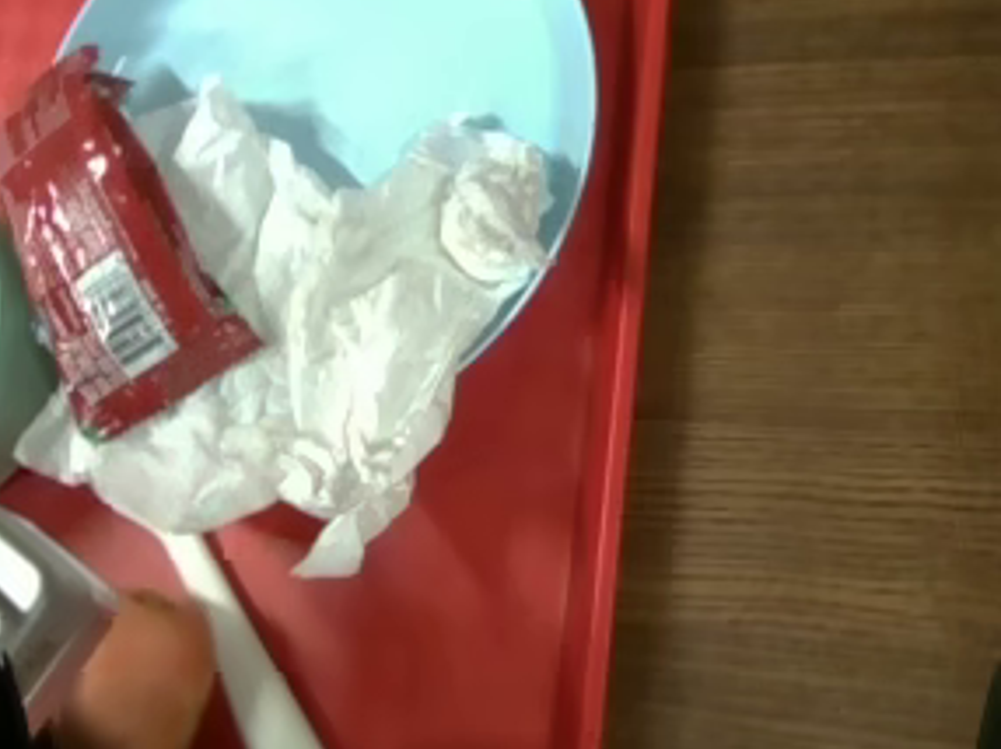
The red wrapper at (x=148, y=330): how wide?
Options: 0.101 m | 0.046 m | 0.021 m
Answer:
0.046 m
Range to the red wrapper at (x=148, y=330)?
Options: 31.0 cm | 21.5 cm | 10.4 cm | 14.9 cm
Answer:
31.0 cm
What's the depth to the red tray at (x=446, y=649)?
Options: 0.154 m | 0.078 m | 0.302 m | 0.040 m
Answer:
0.302 m
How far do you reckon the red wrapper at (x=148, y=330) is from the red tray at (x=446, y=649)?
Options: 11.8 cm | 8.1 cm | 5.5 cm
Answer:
11.8 cm
